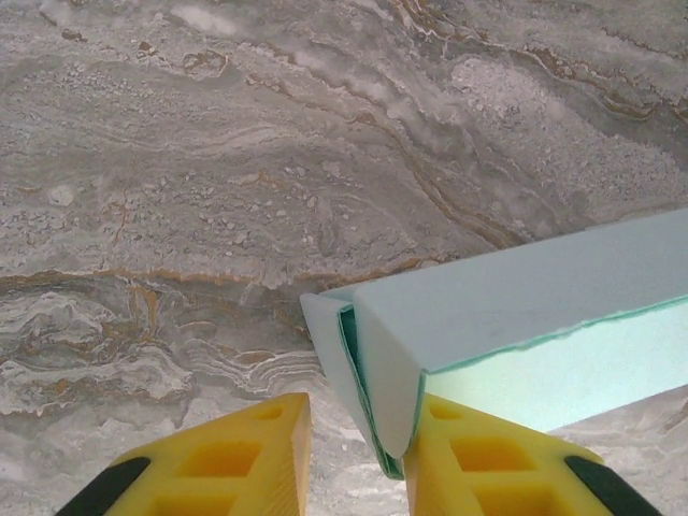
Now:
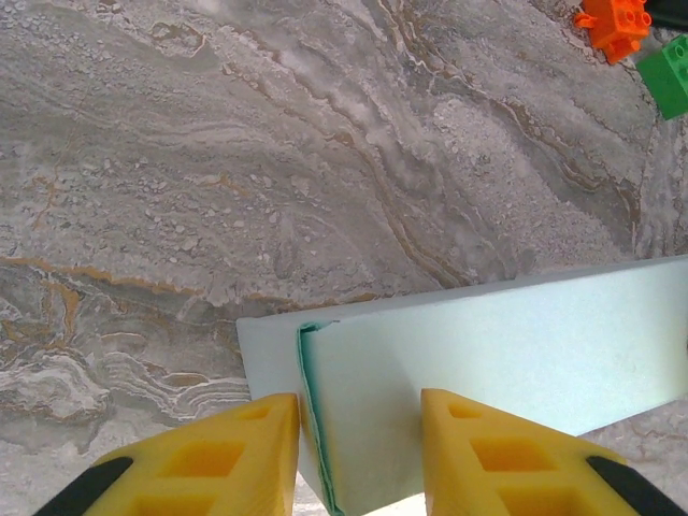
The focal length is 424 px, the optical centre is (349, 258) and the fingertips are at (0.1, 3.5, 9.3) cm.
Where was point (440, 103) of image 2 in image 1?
[456, 66]
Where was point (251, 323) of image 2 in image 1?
[310, 298]
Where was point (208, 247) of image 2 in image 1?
[256, 238]
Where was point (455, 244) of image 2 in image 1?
[495, 198]
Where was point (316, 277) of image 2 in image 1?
[359, 251]
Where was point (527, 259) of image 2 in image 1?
[578, 201]
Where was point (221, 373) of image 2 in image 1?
[285, 348]
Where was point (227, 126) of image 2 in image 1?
[257, 129]
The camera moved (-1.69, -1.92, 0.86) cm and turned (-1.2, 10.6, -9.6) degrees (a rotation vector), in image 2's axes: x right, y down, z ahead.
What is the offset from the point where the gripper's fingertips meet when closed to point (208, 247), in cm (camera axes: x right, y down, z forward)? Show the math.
Match in image 1: (256, 238)
Lens distortion: small
Without the rotation = (256, 238) rotated by (1.2, -10.6, 9.6) degrees = (175, 205)
Disparity in y = 205 - 247 = -42 px
Pixels from centre = 205 - 258 = -53 px
Depth = (focal length * move down - pixels from centre * move ahead) / disparity = (424 * (-1.92) - (-53) * 0.86) / (-42) = (-814.08 - (-45.58)) / (-42) = -768.5 / (-42) = 18.3 cm
Right of the camera = (x - centre x) * depth / focal length = (208 - 349) * 18.3 / 424 = -6.1 cm
Down from the camera = (y - centre y) * depth / focal length = (247 - 258) * 18.3 / 424 = -0.5 cm
Offset = (right, down, depth) - fingertips = (-6.1, -0.5, 18.3) - (0.1, 3.5, 9.3) = (-6.2, -4.0, 9.0) cm
Between the fingers? no
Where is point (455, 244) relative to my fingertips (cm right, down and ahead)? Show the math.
Match in image 1: (495, 198)
Lens distortion: small
Without the rotation = (495, 198) rotated by (1.2, -10.6, 9.6) degrees = (420, 210)
Disparity in x = 420 - 455 = -35 px
Pixels from centre = 420 - 349 = 71 px
Depth = (focal length * move right - pixels from centre * move ahead) / disparity = (424 * (-1.69) - 71 * 0.86) / (-35) = (-716.56 - 61.06) / (-35) = -777.62 / (-35) = 22.2 cm
Right of the camera = (x - centre x) * depth / focal length = (455 - 349) * 22.2 / 424 = 5.5 cm
Down from the camera = (y - centre y) * depth / focal length = (244 - 258) * 22.2 / 424 = -0.7 cm
Offset = (right, down, depth) - fingertips = (5.5, -0.7, 22.2) - (0.1, 3.5, 9.3) = (5.4, -4.2, 12.9) cm
Between the fingers? no
